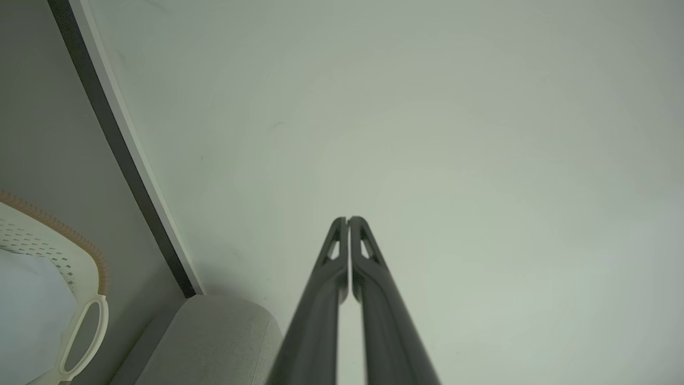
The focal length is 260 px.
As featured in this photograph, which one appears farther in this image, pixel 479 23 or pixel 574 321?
pixel 574 321

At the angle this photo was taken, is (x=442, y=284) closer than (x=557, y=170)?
No

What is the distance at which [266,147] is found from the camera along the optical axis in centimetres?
55.8

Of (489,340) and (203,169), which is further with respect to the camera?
(489,340)

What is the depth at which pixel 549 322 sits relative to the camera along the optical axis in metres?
0.862

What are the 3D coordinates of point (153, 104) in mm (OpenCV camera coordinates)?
(-380, -201, 510)

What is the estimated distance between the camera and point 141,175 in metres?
0.585

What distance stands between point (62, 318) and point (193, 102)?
16.36 inches

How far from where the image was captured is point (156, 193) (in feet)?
2.019

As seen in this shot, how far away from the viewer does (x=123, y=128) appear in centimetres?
52.7

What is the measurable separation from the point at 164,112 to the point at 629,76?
910 mm

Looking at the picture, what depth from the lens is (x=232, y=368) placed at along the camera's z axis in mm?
536

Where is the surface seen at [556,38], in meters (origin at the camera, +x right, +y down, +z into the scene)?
(0.377, -0.292, 0.438)

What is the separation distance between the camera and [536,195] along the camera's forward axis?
1.991 ft

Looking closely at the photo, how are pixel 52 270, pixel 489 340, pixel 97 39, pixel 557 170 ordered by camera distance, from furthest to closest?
pixel 489 340 → pixel 557 170 → pixel 97 39 → pixel 52 270

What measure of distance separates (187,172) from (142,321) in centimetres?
41.2

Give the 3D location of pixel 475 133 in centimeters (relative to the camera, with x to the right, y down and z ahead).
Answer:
(27.6, -14.6, 53.6)

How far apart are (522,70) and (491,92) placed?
0.206 ft

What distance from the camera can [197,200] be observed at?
2.083 ft

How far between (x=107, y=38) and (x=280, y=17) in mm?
323

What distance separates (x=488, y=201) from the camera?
623mm

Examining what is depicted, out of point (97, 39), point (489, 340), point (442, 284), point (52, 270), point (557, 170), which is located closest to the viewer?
point (52, 270)

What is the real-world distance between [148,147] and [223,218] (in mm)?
228
